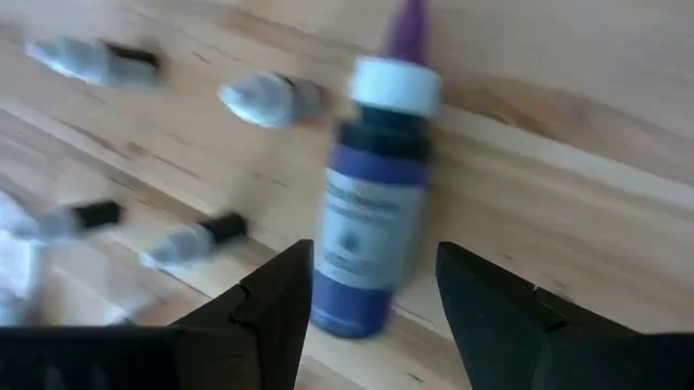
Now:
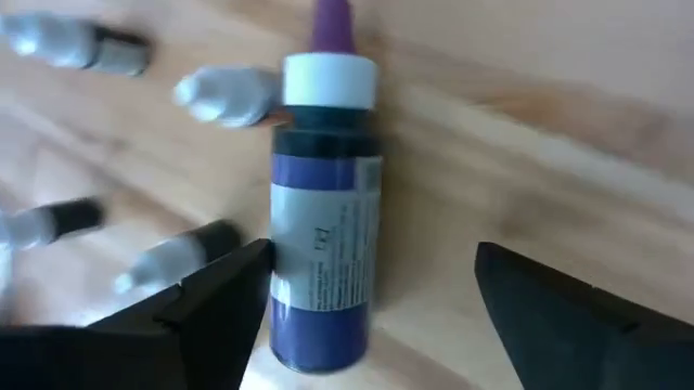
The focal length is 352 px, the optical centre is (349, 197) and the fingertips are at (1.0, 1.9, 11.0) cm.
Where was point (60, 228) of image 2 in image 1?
[86, 224]
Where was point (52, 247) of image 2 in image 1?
[76, 242]
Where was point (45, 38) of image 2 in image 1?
[75, 58]
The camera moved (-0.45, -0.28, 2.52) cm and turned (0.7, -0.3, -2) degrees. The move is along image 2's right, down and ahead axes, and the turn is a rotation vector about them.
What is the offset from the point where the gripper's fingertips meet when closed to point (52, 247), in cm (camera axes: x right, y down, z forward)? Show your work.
In image 1: (76, 242)
Lens distortion: small
Corrected for the turn = (76, 242) rotated by (-0.7, 0.3, 2) degrees = (77, 237)
Shift in x = 77 - 52 = 25 px
Pixels from centre = 77 - 349 = -272 px
Depth = (focal length × move right - pixels from centre × move ahead) / shift = (352 × (-0.45) - (-272) × 2.52) / 25 = (-158.4 - (-685.44)) / 25 = 527.04 / 25 = 21.1 cm
Right of the camera ≈ -18.1 cm
Down from the camera ≈ 3.0 cm
From the fingertips = (right, down, depth) - fingertips = (-18.1, 3.0, 21.1) - (1.0, 1.9, 11.0) = (-19.1, 1.1, 10.1) cm
Between the fingers? no
